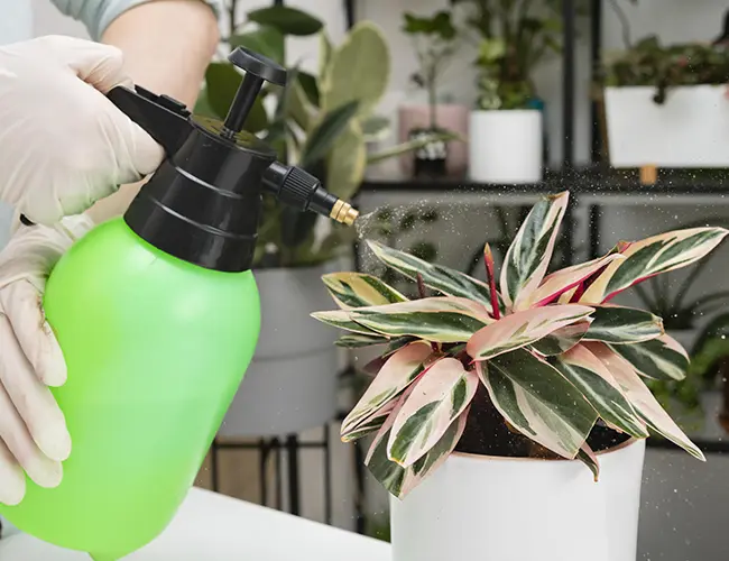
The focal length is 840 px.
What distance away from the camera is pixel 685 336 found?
1.94 feet

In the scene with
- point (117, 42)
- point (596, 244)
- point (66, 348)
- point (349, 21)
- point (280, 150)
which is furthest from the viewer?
point (349, 21)

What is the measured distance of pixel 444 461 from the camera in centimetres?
34

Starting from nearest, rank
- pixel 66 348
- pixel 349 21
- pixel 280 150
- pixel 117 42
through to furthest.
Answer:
pixel 66 348
pixel 117 42
pixel 280 150
pixel 349 21

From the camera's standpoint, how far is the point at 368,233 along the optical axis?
499 mm

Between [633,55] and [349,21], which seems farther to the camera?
[349,21]

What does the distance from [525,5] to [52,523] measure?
142 cm

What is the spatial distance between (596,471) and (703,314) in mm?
273

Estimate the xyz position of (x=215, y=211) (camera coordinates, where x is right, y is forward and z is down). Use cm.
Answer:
(-6, 36, -3)

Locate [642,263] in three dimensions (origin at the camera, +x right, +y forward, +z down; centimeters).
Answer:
(12, 37, -1)

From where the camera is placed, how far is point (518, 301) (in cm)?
37

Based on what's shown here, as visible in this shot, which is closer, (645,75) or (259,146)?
(259,146)

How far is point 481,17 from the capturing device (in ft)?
5.17

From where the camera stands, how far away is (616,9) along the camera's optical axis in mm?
1493

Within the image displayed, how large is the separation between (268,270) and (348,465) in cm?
39

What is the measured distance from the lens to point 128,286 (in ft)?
1.15

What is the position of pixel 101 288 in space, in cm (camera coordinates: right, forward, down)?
(-11, 35, 0)

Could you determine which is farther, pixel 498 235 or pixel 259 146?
pixel 498 235

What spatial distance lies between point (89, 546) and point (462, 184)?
1.06m

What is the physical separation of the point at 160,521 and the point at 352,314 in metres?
0.14

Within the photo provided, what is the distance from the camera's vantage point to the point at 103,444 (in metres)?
0.36

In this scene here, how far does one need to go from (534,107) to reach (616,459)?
48.0 inches

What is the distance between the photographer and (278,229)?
3.77 feet
